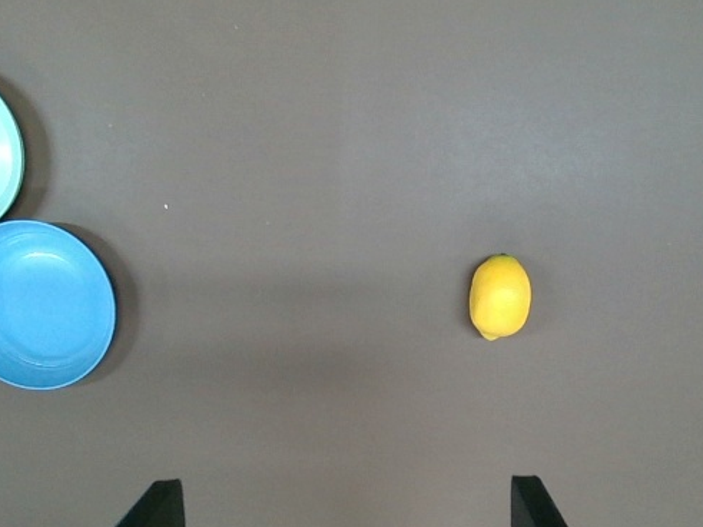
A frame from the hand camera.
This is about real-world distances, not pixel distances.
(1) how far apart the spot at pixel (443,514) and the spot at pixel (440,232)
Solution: 33.7 cm.
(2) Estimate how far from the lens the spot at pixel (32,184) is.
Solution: 65.9 cm.
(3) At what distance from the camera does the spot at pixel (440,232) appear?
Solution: 61.0 cm.
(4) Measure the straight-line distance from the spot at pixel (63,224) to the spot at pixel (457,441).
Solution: 52.2 cm.
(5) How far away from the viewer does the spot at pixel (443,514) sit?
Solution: 64.5 cm.
